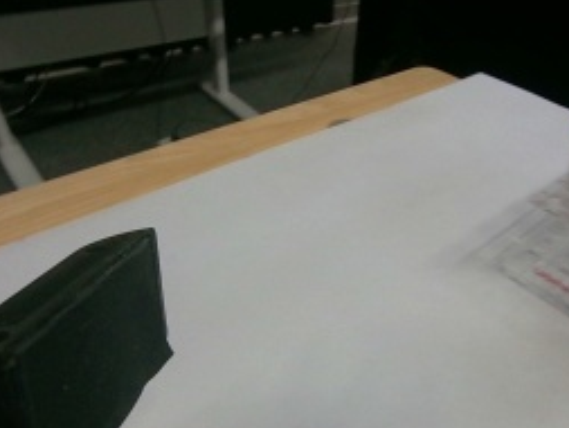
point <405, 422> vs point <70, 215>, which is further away point <70, 215>
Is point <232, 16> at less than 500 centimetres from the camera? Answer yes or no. yes
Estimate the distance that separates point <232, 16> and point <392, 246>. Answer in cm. 219.0 centimetres
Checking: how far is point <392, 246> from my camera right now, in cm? 38.3 centimetres
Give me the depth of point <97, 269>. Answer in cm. 7.8 centimetres
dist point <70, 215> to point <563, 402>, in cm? 40.3 centimetres
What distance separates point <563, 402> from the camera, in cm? 26.9 centimetres
